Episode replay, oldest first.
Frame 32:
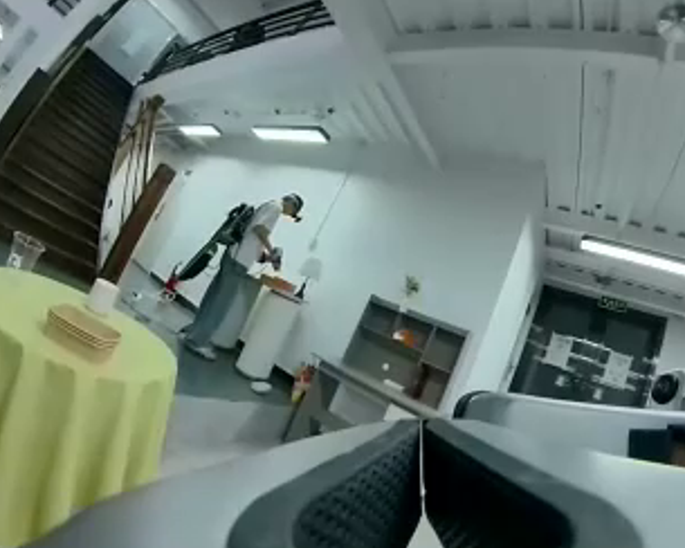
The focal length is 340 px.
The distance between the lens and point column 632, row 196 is 2.1 m.
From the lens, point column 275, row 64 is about 2.8 m away.
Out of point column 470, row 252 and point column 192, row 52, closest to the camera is point column 470, row 252.
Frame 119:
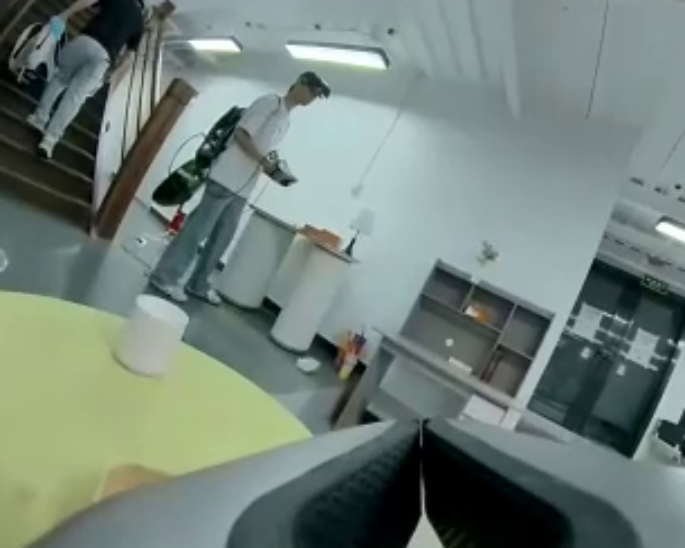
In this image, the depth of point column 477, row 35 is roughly 1.9 m.
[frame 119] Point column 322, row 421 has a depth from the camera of 2.1 m.
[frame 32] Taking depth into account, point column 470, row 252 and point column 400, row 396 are 1.2 m apart.
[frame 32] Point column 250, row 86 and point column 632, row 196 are 3.8 m apart.
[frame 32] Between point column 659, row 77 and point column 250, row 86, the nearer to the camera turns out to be point column 659, row 77.
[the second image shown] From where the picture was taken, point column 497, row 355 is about 2.0 m away.
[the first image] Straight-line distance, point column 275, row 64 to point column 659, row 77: 2.9 m.
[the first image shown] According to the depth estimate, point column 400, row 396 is 2.2 m from the camera.
